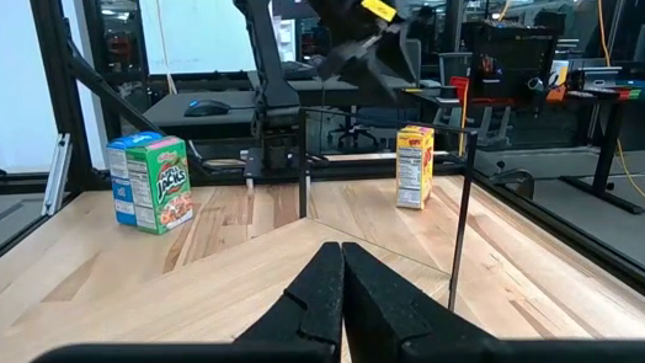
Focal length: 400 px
From where the picture was taken, the yellow cereal box @ <415, 164> is about 24.1in away.
The z-distance from the camera to the spot at <504, 119> is 104.5in.
Of the spot at <120, 249> and the spot at <3, 298>, nearest the camera position is the spot at <3, 298>.
The actual distance between the yellow cereal box @ <415, 164> and the spot at <120, 249> is close to 17.1in.
The camera sees the spot at <147, 175> at a depth of 20.5in.
The 3D distance between the spot at <504, 119> and the spot at <419, 320> comes to 113.1in.
